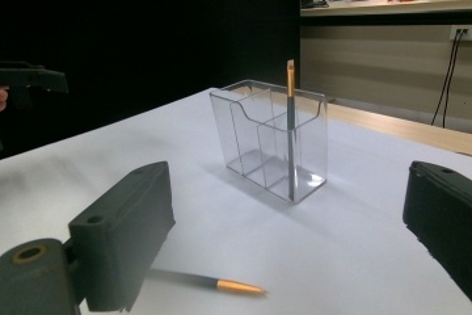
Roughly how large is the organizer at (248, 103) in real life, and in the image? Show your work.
Physical size ≈ 12.3 cm
Opposite edges: (268, 84), (268, 190)
Size in the image = 190 - 84 = 106 px
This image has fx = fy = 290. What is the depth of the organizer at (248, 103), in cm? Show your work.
Depth = focal length · physical size / size in the image = 290 · 12.3 / 106 = 33.7 cm
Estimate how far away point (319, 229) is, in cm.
26.1
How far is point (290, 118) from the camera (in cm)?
29.9
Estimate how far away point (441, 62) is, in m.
1.228
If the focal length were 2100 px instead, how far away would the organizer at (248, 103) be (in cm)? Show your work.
Depth = focal length · physical size / size in the image = 2100 · 12.3 / 106 = 243.7 cm
